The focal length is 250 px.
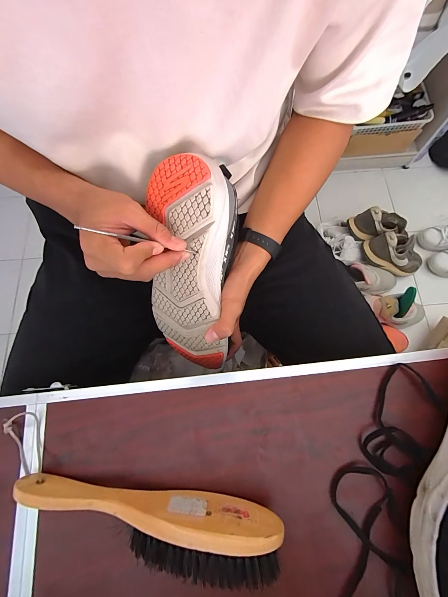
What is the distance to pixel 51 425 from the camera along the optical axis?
10.46 inches

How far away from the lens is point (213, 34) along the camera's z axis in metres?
0.197

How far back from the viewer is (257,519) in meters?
0.219

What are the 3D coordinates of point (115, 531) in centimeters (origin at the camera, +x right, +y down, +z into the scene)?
(-10.5, 22.8, 24.8)

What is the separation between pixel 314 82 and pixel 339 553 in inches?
18.89

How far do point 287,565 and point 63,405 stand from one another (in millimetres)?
266

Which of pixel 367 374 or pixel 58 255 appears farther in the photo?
pixel 58 255

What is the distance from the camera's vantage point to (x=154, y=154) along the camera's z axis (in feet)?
0.945

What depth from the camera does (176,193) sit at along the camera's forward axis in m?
0.271

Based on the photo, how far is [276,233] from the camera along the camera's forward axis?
33.5 centimetres

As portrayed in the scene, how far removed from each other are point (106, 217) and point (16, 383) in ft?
0.880

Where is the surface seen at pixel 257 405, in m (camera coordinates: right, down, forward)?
(0.035, 0.113, 0.269)

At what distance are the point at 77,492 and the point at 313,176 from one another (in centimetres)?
42.4

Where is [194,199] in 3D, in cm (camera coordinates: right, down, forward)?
(-3.1, -10.3, 26.5)

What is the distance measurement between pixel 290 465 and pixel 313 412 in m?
0.057

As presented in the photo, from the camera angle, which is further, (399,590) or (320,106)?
(320,106)

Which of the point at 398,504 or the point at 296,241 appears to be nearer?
the point at 398,504

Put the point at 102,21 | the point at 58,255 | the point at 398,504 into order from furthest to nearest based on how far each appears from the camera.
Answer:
the point at 58,255 → the point at 398,504 → the point at 102,21

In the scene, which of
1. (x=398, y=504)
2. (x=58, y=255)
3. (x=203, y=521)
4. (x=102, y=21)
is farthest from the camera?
(x=58, y=255)

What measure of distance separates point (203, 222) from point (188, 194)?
3.3 centimetres

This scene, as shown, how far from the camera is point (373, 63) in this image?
0.837 feet

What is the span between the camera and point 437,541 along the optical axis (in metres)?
0.207

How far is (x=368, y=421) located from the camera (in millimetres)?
267
